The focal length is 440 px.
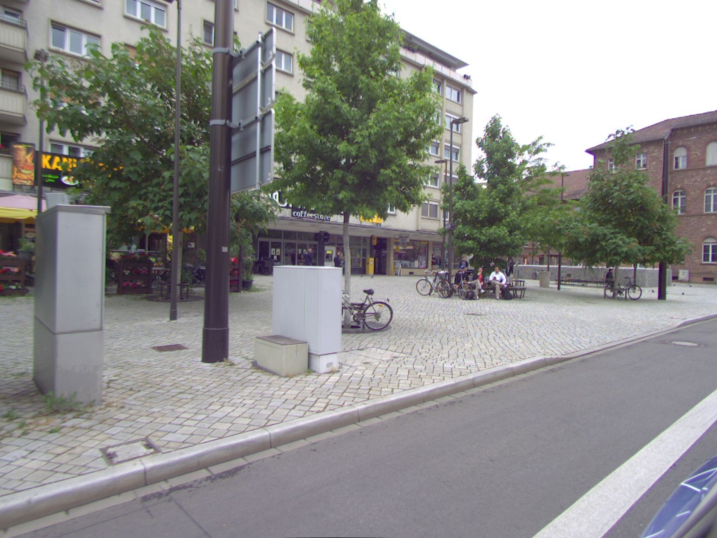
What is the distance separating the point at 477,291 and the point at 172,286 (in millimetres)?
12572

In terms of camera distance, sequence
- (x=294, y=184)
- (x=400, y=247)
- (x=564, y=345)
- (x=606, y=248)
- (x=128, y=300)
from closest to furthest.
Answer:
(x=564, y=345)
(x=294, y=184)
(x=128, y=300)
(x=606, y=248)
(x=400, y=247)

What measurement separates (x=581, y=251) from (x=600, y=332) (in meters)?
12.7

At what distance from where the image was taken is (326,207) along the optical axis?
29.3ft

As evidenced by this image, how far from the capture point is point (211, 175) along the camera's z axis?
20.3 feet

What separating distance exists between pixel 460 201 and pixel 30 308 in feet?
52.8

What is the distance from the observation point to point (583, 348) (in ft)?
27.7

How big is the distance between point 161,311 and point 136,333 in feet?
9.04

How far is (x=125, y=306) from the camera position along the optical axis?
38.2ft

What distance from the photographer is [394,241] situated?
37.6 meters

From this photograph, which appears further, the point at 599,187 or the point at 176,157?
the point at 599,187

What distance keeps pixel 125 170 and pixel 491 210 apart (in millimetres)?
14588

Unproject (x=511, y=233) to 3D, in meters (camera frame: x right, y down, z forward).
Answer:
(6.88, -1.55, 20.34)

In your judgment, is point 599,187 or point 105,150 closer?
point 105,150

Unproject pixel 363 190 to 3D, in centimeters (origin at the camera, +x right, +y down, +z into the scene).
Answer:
(9, -158, 923)

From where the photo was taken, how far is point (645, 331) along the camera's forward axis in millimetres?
10886

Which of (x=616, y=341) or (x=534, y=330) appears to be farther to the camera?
(x=534, y=330)

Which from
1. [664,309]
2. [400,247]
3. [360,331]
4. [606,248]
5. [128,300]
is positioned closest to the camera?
[360,331]

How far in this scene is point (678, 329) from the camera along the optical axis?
11647 mm

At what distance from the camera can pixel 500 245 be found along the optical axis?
65.2 ft

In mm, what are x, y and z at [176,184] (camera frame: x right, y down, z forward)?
(-4139, -1866, 9920)

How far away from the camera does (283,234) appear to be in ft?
118

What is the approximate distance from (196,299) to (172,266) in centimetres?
407
